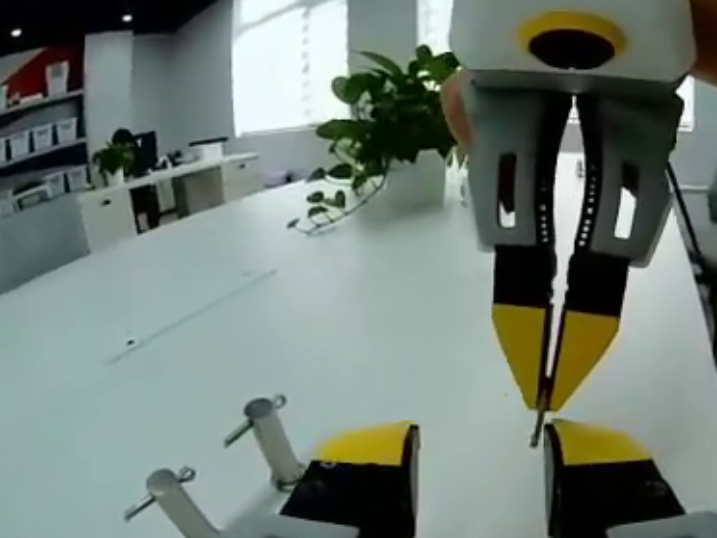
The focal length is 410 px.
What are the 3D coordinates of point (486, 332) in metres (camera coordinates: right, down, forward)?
(0.123, 0.063, 0.380)

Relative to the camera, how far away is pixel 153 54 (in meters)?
4.605

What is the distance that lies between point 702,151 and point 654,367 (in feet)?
7.015

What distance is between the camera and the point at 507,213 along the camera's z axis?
0.139 m

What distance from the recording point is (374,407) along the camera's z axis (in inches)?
12.06

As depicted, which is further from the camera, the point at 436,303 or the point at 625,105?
the point at 436,303

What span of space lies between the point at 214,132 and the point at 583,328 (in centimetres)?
498.3

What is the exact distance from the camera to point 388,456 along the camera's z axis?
0.288 ft

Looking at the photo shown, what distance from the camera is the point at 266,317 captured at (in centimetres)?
47.7

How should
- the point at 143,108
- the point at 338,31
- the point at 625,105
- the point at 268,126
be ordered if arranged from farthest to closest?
the point at 143,108
the point at 268,126
the point at 338,31
the point at 625,105

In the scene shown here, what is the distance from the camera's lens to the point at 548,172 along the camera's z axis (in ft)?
0.444

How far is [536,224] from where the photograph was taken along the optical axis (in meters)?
0.134

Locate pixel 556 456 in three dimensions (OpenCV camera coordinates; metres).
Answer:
(0.045, 0.047, 0.084)

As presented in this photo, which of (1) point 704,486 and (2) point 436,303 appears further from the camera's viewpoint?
(2) point 436,303

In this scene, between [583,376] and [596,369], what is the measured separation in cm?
19.9

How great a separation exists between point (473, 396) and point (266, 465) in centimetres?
16.6

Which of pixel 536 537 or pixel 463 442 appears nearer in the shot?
pixel 536 537

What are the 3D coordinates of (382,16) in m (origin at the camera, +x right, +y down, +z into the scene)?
(0.068, -1.829, 2.581)

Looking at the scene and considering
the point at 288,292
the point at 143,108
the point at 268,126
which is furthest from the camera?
the point at 143,108

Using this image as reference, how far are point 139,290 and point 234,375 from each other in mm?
354

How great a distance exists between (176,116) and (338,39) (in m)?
3.088

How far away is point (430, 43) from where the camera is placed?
2.445 meters

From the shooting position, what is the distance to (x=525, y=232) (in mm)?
135
